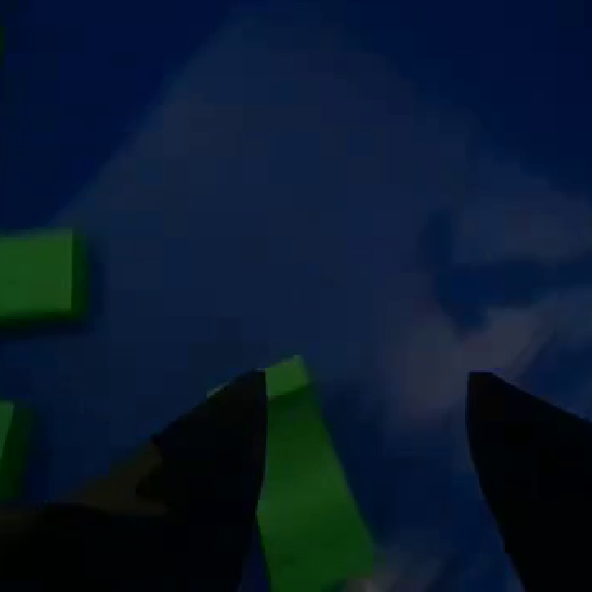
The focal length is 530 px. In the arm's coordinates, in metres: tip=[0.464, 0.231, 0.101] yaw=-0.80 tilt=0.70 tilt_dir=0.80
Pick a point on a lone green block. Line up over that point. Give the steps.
Lone green block: pixel (308, 492)
Spot straight below the gripper: (360, 433)
Gap right in the picture ≈ -0.016 m
Gap up in the picture ≈ -0.018 m
Picture right, in the arm's axes = (cos(yaw), sin(yaw)) = (cos(-0.80), sin(-0.80)) = (0.697, -0.717)
Picture up, in the arm's axes = (-sin(yaw), cos(yaw)) = (0.717, 0.697)
Move = gap right × picture right + gap up × picture up = -0.016 × (0.697, -0.717) + (-0.018) × (0.717, 0.697) = (-0.024, -0.001) m
New position = tip + move = (0.464, 0.231) + (-0.024, -0.001) = (0.440, 0.230) m
Distance to move = √((-0.024)² + (-0.001)²) = 0.024 m
Lined up already (within 0.02 m)? 0.024 ≥ 0.02, so no
